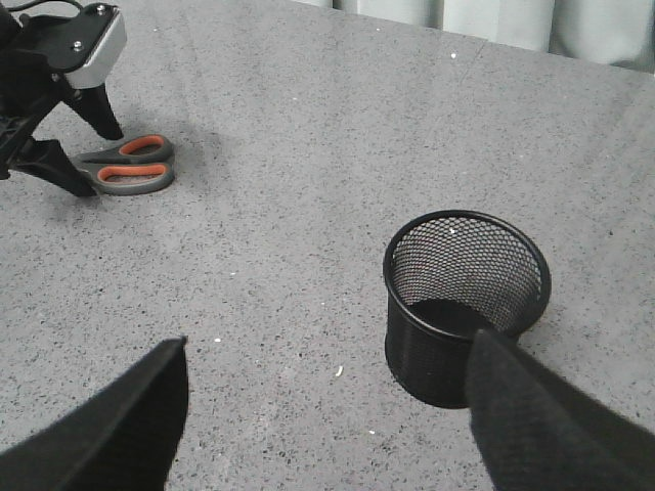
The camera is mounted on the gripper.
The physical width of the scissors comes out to 0.076 metres.
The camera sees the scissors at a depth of 0.476 metres.
